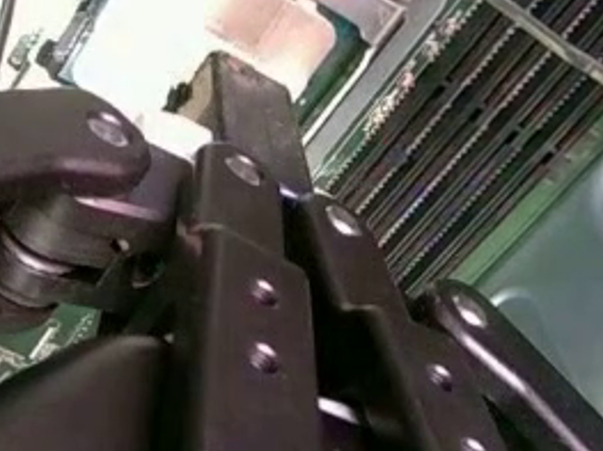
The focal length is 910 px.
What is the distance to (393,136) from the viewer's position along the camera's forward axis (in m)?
0.205

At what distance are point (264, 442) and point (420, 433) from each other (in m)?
0.020

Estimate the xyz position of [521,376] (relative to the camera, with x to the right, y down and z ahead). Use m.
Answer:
(0.027, 0.019, 0.121)

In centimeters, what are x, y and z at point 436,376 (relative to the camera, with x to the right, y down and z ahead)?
(1.4, 1.6, 10.2)

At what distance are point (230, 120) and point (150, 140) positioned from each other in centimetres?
1.7

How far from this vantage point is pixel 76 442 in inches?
2.97

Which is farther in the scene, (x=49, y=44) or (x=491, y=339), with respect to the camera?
(x=49, y=44)

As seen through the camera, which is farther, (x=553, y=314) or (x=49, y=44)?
(x=553, y=314)

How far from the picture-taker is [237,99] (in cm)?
15.2

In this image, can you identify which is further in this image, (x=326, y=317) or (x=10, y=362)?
(x=10, y=362)

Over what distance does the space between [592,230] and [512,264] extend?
22mm

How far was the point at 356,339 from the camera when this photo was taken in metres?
0.106

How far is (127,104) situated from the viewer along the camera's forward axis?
18.7 cm

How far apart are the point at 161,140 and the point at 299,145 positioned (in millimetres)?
27

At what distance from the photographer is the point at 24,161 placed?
99mm

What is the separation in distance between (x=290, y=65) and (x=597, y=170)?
78 millimetres

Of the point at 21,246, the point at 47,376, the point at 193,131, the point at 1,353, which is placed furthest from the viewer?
the point at 1,353

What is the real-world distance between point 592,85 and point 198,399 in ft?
0.493

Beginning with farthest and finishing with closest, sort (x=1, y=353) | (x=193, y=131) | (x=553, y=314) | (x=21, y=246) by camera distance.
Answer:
(x=1, y=353) → (x=553, y=314) → (x=193, y=131) → (x=21, y=246)

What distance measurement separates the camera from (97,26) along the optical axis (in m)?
0.178

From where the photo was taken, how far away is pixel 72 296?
112mm

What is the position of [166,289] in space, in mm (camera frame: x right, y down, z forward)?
(-16, 7, 104)

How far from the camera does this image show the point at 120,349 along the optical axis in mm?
89
